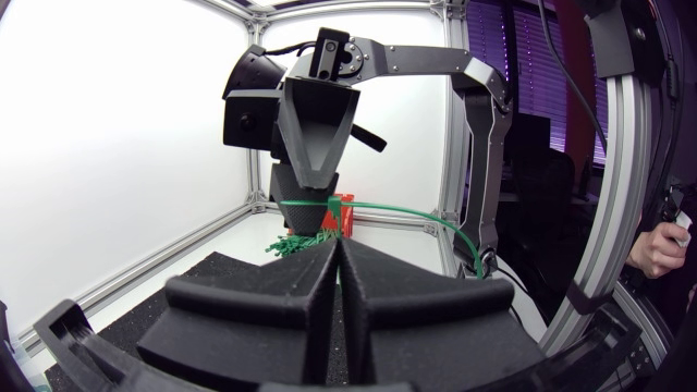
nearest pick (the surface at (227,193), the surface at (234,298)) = The surface at (234,298)
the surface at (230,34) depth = 71.9 cm
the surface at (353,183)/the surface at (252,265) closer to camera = The surface at (252,265)
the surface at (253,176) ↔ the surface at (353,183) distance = 39.6 cm
